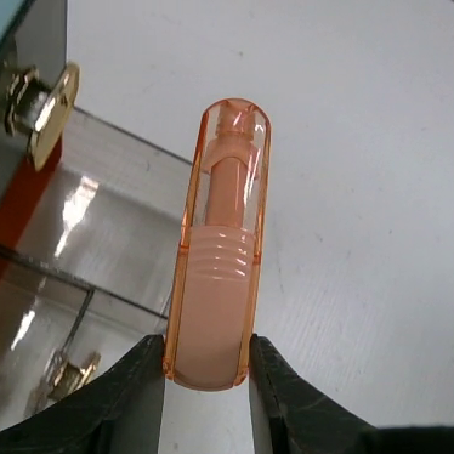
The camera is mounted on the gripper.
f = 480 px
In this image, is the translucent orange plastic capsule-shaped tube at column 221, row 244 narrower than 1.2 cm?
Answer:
No.
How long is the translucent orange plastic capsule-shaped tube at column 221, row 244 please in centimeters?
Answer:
8.7 cm.
